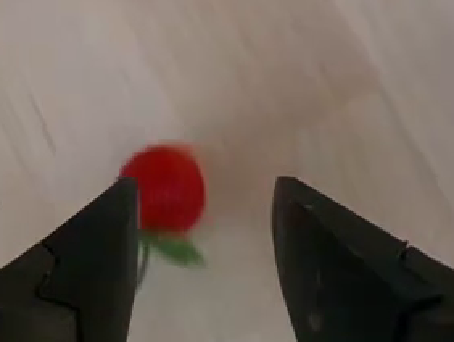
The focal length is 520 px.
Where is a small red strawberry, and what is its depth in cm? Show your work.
Position in the image: (166, 186)
Opposite edges: (153, 145), (185, 265)
Apparent span = sqrt((185 - 153)^2 + (265 - 145)^2) = 124 px
True span: about 3.2 cm
Depth = focal length * true span / apparent span = 520 * 3.2 / 124 = 13.4 cm
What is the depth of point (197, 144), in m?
0.136
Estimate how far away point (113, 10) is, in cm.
14.3
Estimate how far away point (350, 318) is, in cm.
7.1
